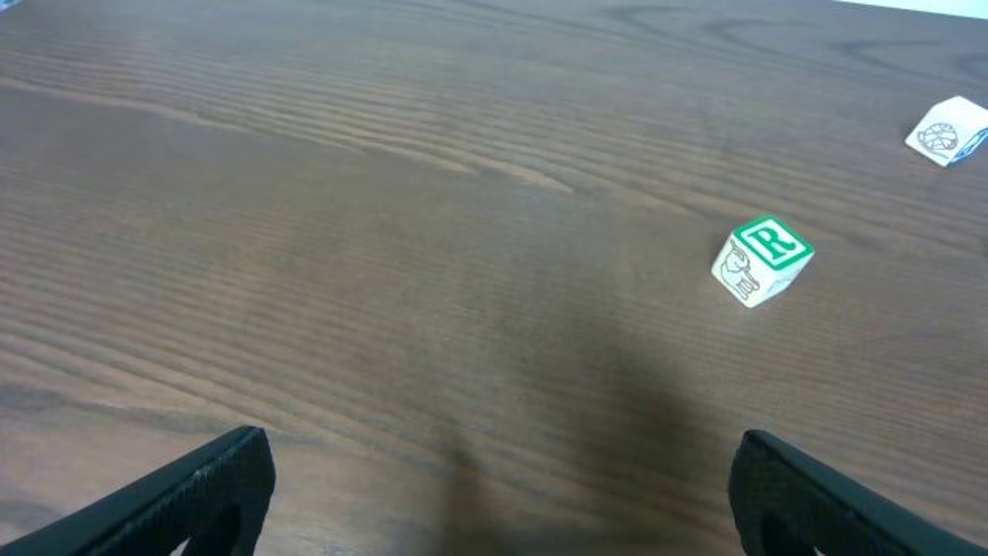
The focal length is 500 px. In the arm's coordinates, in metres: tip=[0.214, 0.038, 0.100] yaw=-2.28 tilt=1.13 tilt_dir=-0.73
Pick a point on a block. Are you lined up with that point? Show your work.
Block: pixel (766, 254)
Spot straight below the gripper: below the image
Offset right in the image ≈ 0.132 m
Offset up in the image ≈ 0.126 m
Image right, in the arm's axes = (cos(yaw), sin(yaw)) = (cos(-2.28), sin(-2.28)) = (-0.651, -0.759)
Image up, in the arm's axes = (-sin(yaw), cos(yaw)) = (0.759, -0.651)
Move = offset right × image right + offset up × image up = 0.132 × (-0.651, -0.759) + 0.126 × (0.759, -0.651) = (0.010, -0.182) m
Goal = tip + move = (0.214, 0.038) + (0.010, -0.182) = (0.224, -0.144) m
Distance to move = √(0.010² + (-0.182)²) = 0.182 m
Lined up (within 0.02 m)? 0.182 ≥ 0.02, so no
